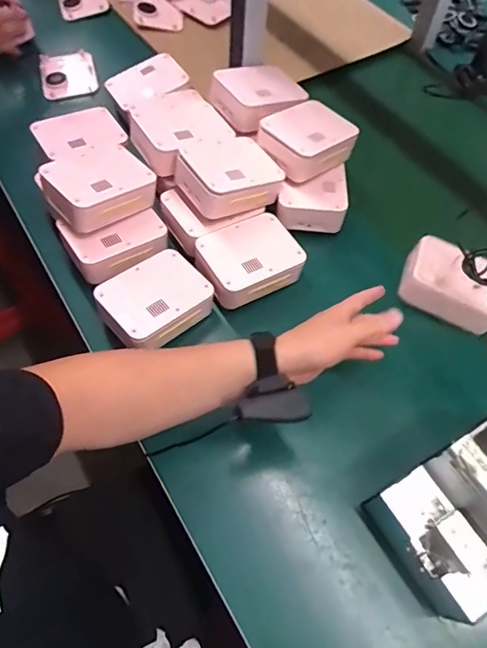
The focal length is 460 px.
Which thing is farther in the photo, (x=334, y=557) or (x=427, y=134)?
(x=427, y=134)

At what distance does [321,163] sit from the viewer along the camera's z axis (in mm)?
638

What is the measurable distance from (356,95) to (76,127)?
56.0 cm

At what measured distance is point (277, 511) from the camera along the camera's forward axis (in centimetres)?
50.6

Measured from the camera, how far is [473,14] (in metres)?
1.004

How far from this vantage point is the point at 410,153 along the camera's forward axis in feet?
3.048

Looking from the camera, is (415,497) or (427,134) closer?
(415,497)

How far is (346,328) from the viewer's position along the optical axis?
46.0 cm

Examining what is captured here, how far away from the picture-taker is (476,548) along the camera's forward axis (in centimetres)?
39.8

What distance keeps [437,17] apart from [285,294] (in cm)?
67.2

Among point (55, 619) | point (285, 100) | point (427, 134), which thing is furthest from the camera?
point (427, 134)

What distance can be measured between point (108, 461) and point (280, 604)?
447 mm

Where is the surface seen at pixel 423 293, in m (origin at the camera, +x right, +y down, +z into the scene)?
(0.231, -0.040, 0.587)

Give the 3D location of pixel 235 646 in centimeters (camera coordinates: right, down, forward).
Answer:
(-0.9, 37.7, 53.5)

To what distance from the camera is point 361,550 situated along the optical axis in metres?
0.486

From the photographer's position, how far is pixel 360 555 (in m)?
0.484

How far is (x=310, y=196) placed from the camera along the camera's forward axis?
0.646 m

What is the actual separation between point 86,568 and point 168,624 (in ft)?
0.410

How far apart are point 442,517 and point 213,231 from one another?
0.426 meters

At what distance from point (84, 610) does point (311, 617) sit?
280mm

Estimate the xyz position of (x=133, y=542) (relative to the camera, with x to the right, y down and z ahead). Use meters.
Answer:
(-0.145, 0.290, 0.608)

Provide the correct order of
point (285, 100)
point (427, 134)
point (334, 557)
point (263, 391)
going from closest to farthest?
point (263, 391), point (334, 557), point (285, 100), point (427, 134)

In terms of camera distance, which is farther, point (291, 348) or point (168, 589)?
point (168, 589)
